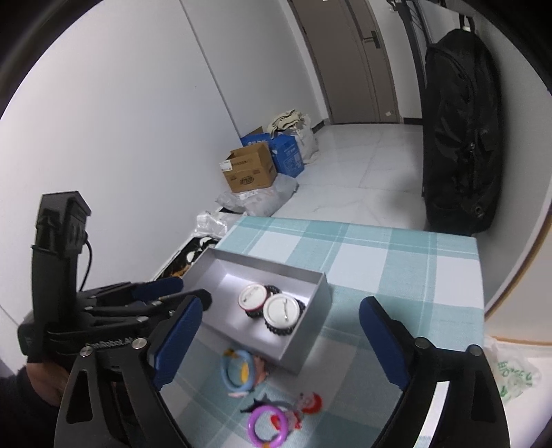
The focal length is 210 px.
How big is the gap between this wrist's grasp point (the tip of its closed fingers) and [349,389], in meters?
0.130

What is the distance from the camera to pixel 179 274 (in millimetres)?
924

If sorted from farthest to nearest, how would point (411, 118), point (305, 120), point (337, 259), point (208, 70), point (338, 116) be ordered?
point (338, 116), point (411, 118), point (305, 120), point (208, 70), point (337, 259)

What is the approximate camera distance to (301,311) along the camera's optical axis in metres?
0.240

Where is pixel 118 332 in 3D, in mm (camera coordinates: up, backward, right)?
(-54, -87, -95)

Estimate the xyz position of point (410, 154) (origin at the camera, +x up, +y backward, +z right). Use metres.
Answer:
(0.625, -1.271, 0.943)

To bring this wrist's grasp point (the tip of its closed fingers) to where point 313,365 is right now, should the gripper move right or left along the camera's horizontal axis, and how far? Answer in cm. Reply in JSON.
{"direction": "right", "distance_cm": 3.2}

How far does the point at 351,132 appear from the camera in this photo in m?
1.874

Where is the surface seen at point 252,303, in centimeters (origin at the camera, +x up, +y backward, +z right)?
(-8.3, -26.3, -3.8)

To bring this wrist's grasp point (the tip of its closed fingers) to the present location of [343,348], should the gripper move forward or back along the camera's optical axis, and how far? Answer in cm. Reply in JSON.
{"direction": "forward", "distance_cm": 6.7}

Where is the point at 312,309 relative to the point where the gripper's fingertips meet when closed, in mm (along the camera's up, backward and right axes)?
(-29, -59, 27)

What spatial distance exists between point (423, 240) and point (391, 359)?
0.833 ft

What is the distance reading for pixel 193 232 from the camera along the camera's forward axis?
3.809 feet

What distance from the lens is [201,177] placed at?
1.138m

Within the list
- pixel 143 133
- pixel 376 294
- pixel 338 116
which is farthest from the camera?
pixel 338 116

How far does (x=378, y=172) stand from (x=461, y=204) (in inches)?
40.30

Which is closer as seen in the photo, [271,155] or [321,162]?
[271,155]

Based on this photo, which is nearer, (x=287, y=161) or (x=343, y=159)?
(x=287, y=161)

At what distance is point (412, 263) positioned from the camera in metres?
0.240

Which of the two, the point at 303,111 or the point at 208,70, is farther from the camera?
the point at 303,111

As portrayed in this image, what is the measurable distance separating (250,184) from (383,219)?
73.7cm

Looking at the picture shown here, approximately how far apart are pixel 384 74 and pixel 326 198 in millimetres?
1681

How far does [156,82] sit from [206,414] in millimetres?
1293

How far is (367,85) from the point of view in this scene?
1686 millimetres

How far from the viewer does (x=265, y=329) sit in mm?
240

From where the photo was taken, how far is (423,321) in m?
0.181

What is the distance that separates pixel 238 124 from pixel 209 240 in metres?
0.819
